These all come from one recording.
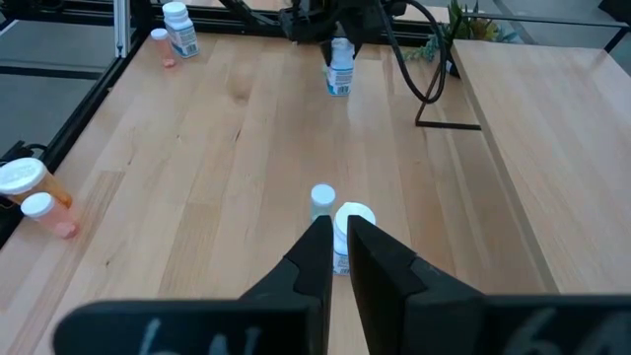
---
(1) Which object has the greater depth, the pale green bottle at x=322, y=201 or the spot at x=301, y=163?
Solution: spot at x=301, y=163
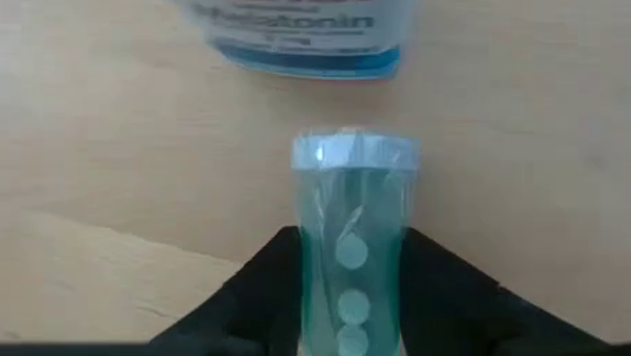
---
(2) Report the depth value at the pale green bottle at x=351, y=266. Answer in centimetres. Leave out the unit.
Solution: 8.7
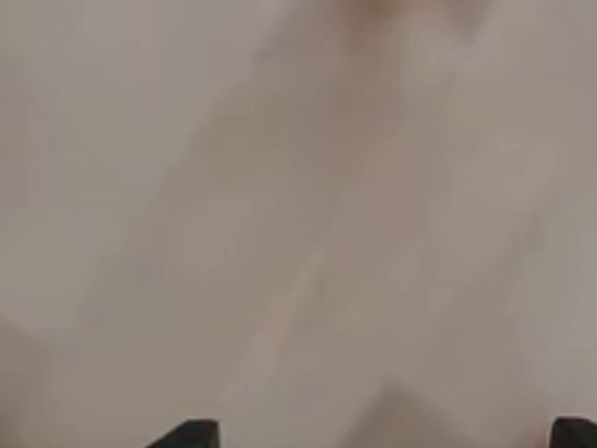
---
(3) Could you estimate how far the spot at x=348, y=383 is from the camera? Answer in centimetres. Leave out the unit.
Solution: 27.3
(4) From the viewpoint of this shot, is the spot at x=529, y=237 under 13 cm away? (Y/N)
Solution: N
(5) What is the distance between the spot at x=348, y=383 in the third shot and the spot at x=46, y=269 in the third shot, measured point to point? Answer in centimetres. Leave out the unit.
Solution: 10.1
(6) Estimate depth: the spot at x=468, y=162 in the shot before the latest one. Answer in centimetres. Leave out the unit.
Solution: 10.6
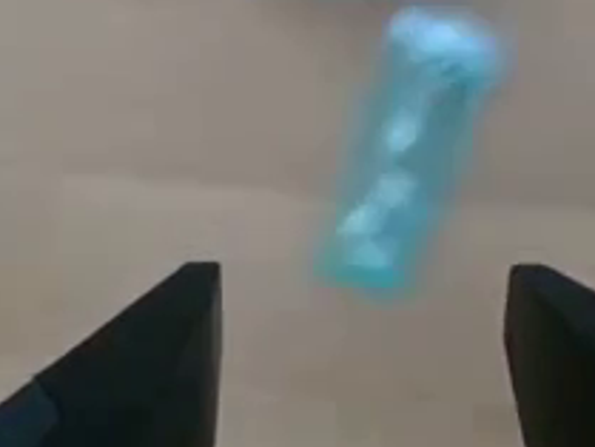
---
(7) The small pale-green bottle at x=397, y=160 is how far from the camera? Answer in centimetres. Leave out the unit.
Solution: 22.0
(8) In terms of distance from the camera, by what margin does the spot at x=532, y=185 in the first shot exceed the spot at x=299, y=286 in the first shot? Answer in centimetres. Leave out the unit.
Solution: 19.9
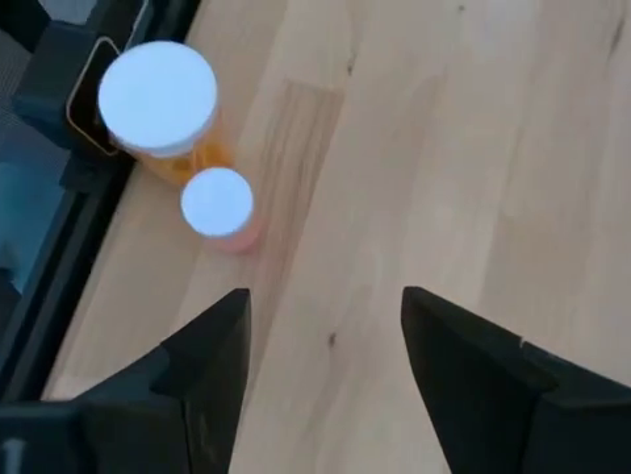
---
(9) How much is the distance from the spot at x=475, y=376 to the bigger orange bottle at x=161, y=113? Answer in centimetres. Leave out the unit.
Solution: 13.9
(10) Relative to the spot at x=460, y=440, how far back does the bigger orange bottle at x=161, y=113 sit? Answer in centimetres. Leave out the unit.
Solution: 7.2
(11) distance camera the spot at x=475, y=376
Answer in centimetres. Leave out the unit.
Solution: 7.9
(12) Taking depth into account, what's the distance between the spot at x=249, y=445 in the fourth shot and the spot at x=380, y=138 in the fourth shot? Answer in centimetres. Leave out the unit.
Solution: 8.0
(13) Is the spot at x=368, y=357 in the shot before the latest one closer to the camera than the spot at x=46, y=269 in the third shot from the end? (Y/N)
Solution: Y
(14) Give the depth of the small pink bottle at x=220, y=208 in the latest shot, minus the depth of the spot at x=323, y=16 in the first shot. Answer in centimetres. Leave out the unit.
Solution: -27.6
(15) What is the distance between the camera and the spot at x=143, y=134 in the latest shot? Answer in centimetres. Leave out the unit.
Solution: 15.6
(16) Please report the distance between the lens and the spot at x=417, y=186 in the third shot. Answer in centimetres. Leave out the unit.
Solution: 26.0
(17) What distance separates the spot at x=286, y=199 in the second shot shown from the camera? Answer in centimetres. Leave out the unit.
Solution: 11.2
